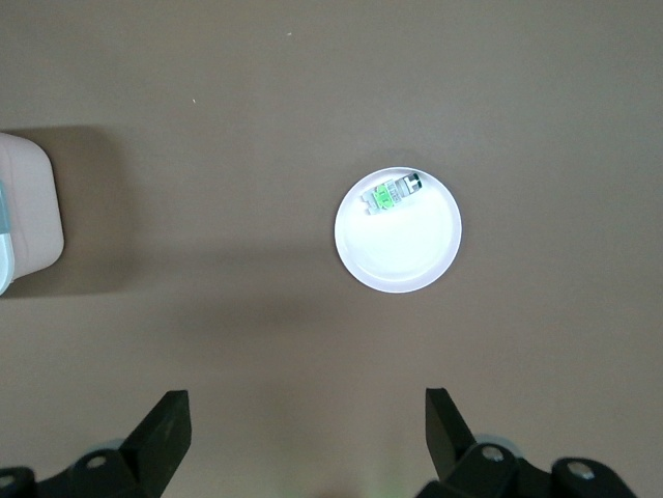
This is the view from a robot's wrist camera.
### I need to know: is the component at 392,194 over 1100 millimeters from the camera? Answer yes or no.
No.

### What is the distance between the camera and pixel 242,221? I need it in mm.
Approximately 608 millimeters.

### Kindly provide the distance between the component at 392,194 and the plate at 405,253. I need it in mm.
Approximately 95 millimeters.

